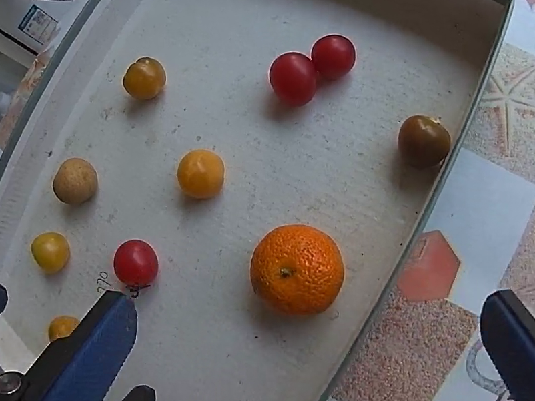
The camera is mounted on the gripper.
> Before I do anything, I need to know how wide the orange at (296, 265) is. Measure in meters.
About 0.035m across.
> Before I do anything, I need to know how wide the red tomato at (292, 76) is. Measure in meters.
About 0.021m across.
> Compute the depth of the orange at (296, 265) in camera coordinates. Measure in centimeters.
Its depth is about 14.7cm.
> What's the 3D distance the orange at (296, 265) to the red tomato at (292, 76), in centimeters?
Looks like 8.1cm.
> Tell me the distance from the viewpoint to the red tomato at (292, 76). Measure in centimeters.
Maybe 17.4cm.
